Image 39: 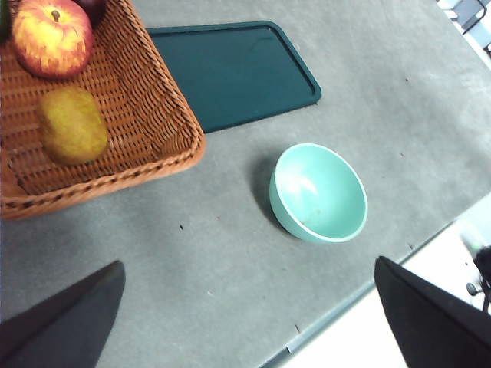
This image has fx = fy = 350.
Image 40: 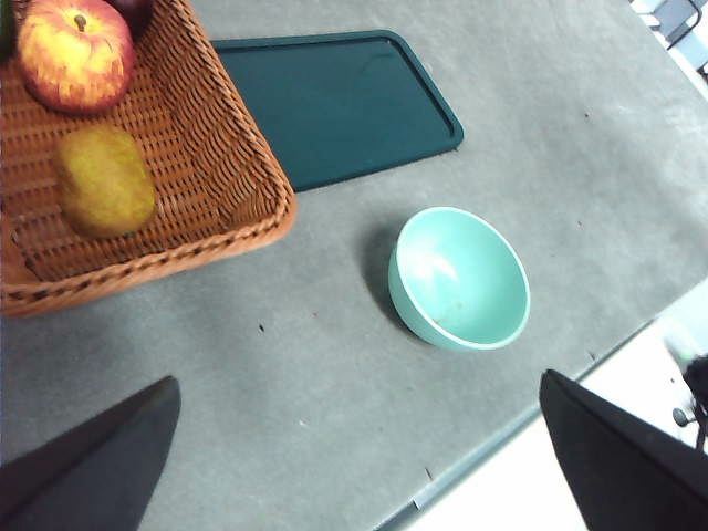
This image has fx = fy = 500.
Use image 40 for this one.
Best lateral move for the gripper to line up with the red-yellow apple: left.
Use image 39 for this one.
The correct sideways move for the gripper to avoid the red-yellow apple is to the right.
